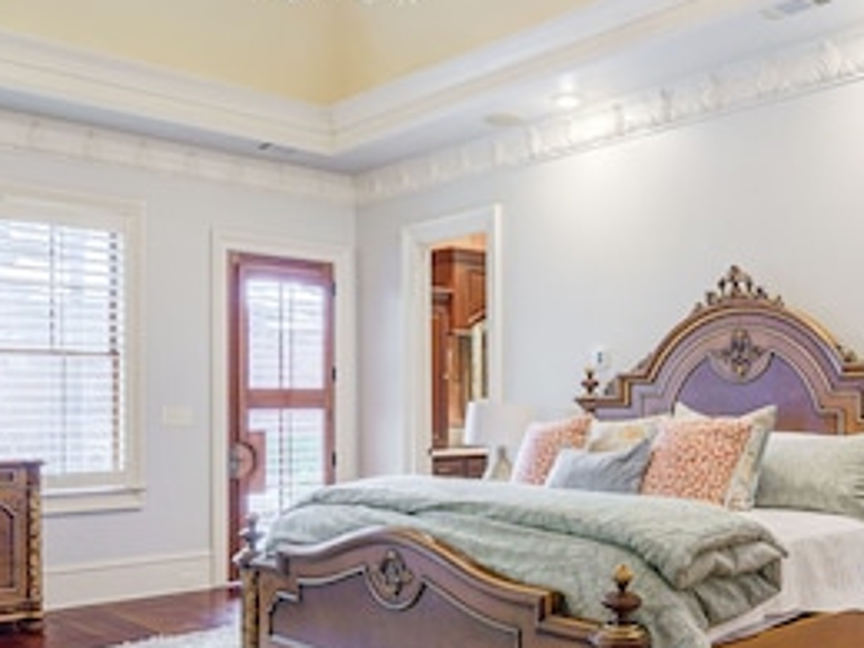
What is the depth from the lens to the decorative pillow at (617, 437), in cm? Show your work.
Opposite edges: (586, 436), (656, 434)
Physical span across the view ≈ 31.5 cm
Span in the image = √((656 − 586)² + (436 − 434)²) = 70 px
Focal length ≈ 980 px
Distance = focal length × physical span ÷ span in the image = 980 × 31.5 ÷ 70 = 441.0 cm
